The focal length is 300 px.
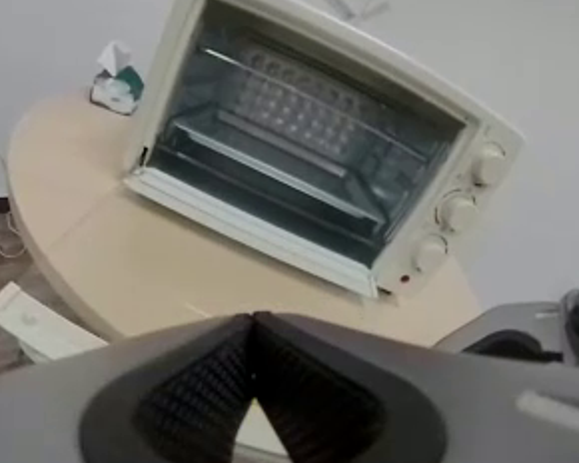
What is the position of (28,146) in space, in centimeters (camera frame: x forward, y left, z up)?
(28.1, 32.5, 9.5)

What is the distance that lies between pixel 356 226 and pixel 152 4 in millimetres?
1106

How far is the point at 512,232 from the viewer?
1.39 m

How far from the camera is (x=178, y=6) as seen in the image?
23.2cm

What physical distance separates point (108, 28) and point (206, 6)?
0.92 meters

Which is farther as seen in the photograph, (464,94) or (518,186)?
(518,186)

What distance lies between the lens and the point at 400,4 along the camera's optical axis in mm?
1432

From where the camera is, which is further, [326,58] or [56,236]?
[326,58]

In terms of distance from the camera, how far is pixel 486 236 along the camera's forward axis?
1457mm

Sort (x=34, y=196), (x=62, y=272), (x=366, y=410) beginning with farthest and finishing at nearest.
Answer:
(x=34, y=196), (x=62, y=272), (x=366, y=410)

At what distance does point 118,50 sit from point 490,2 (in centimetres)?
183.0

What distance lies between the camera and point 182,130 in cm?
33.6

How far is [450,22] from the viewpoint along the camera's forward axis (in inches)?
52.55

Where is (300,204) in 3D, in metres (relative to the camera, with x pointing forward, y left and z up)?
(0.408, -0.015, 0.036)

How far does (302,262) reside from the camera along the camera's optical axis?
1.151ft

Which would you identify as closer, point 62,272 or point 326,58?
point 62,272

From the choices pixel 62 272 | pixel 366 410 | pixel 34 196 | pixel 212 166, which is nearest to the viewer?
pixel 366 410

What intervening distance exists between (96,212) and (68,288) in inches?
4.02

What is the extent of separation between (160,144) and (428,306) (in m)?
0.45

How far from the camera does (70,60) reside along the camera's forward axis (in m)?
0.77

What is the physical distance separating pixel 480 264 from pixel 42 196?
1767 millimetres

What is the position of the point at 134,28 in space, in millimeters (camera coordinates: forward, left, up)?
(860, 569, 750)

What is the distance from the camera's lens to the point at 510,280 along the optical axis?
142.1cm
